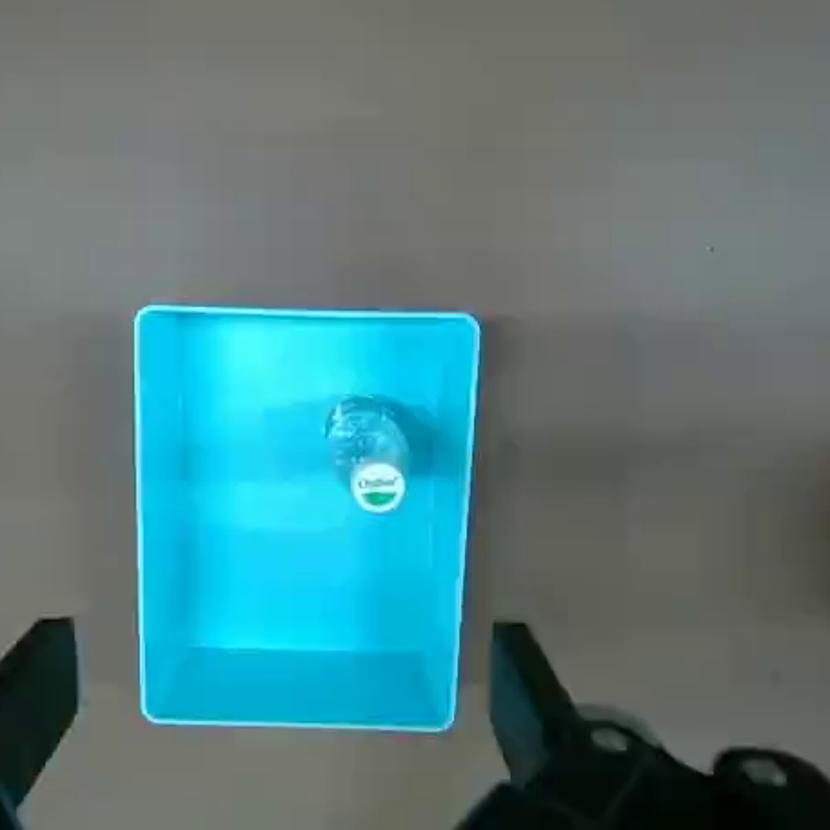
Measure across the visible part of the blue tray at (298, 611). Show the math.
True span: about 33.1 cm
Edge pixels: (297, 725), (307, 311)
Span in the image = sqrt((307 - 297)^2 + (725 - 311)^2) = 414 px
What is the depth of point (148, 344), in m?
0.511
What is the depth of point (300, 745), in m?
0.655
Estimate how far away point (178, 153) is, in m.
0.569
